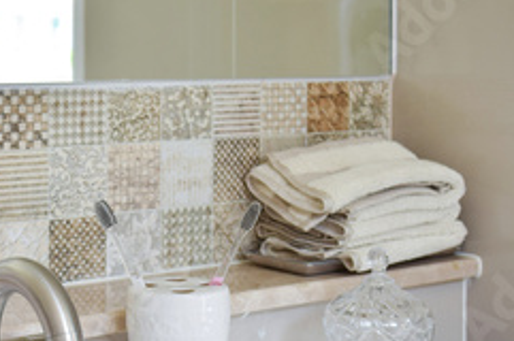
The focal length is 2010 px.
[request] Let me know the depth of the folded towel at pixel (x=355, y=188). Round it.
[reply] Around 5 feet
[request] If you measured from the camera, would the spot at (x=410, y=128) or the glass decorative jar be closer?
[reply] The glass decorative jar
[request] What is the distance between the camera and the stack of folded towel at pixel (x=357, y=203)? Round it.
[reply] Around 5 feet
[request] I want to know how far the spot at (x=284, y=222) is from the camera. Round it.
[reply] Around 6 feet
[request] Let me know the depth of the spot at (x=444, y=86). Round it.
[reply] Around 6 feet
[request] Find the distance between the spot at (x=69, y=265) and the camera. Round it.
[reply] Around 5 feet
